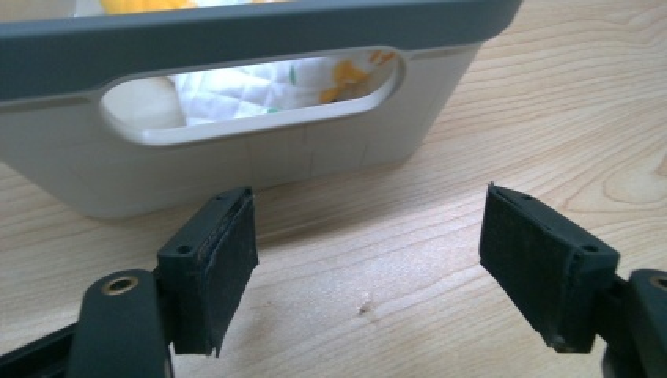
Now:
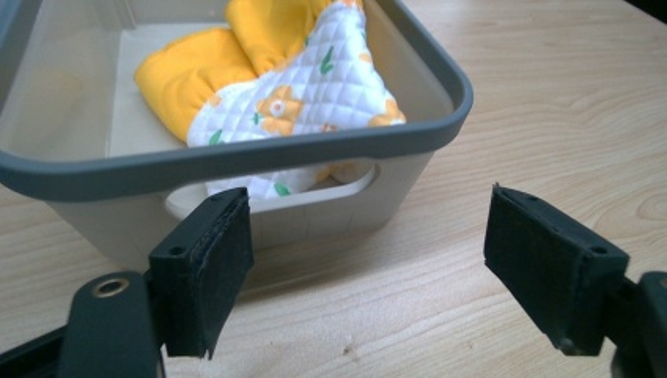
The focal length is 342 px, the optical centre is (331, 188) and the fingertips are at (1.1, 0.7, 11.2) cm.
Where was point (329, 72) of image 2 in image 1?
out of view
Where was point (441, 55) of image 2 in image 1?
out of view
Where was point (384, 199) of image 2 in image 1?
[407, 124]
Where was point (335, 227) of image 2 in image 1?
[346, 162]
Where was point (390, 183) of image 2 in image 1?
[416, 98]
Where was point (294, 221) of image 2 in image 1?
[293, 151]
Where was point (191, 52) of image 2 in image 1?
out of view
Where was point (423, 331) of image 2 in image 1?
[458, 286]
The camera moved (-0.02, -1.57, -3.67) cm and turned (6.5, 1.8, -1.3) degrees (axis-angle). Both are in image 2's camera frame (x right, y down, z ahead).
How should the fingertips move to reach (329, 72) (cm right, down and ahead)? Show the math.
Match in image 1: out of view, so can't triangulate
Depth ~ 17.4 cm
Right of the camera = (x - centre x) * depth / focal length = (329 - 331) * 17.4 / 342 = -0.1 cm
Down from the camera = (y - centre y) * depth / focal length = (72 - 188) * 17.4 / 342 = -5.9 cm
From the fingertips = (right, down, depth) - fingertips = (-0.1, -5.9, 17.4) - (1.1, 0.7, 11.2) = (-1.2, -6.6, 6.2) cm
Between the fingers? no
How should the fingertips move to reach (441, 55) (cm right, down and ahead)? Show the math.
Match in image 1: out of view, so can't triangulate
Depth ~ 17.2 cm
Right of the camera = (x - centre x) * depth / focal length = (441 - 331) * 17.2 / 342 = 5.5 cm
Down from the camera = (y - centre y) * depth / focal length = (55 - 188) * 17.2 / 342 = -6.7 cm
From the fingertips = (right, down, depth) - fingertips = (5.5, -6.7, 17.2) - (1.1, 0.7, 11.2) = (4.4, -7.4, 6.0) cm
Between the fingers? no
